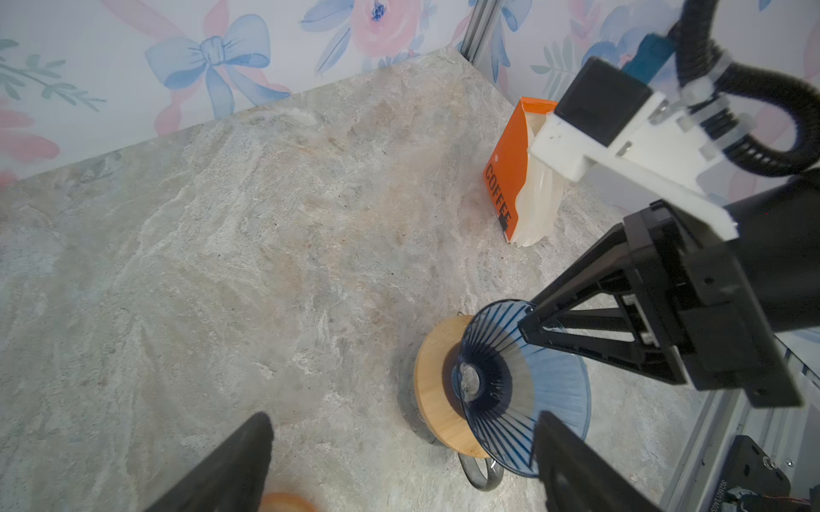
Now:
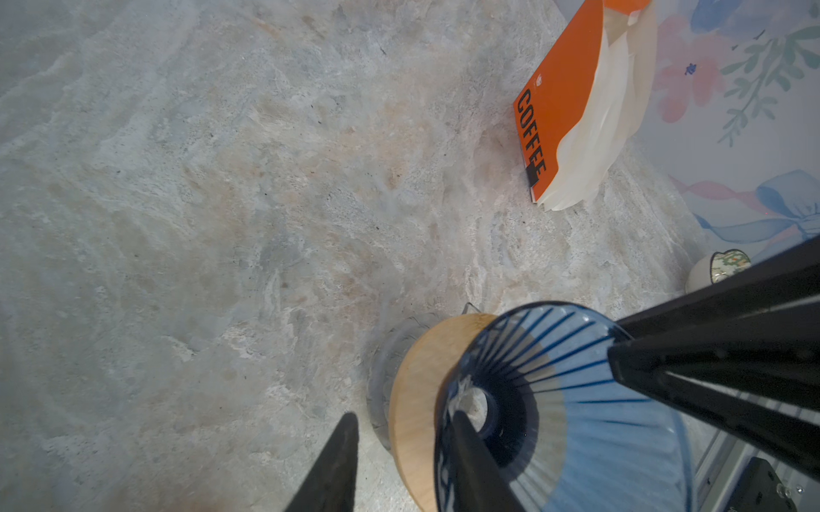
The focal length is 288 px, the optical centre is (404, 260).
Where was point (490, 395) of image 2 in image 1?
[479, 369]
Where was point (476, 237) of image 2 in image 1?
[466, 272]
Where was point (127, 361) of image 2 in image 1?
[230, 381]
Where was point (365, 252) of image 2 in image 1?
[385, 292]
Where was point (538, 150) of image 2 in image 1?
[504, 204]
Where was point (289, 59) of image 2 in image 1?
[321, 167]
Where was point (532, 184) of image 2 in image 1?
[504, 229]
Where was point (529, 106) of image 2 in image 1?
[493, 175]
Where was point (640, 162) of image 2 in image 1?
[591, 201]
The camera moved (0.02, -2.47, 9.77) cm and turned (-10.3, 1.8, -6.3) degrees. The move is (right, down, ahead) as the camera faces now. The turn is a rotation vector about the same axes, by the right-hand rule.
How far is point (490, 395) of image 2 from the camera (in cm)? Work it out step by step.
Match in image 1: (479, 369)
Lens distortion: small, but non-square pixels can throw off triangulation
Depth by eye ≈ 15.6 cm
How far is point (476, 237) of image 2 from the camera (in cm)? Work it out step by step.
Match in image 1: (466, 272)
Lens distortion: small
Corrected for the turn = (466, 272) rotated by (10.3, -1.8, 6.3) degrees = (458, 226)
Disparity in x = 458 - 476 = -18 px
Pixels from centre = 458 - 404 = 54 px
Depth = (focal length * move right - pixels from centre * move ahead) / disparity = (288 * 0.02 - 54 * 9.77) / (-18) = (5.76 - 527.58) / (-18) = -521.82 / (-18) = 29.0 cm
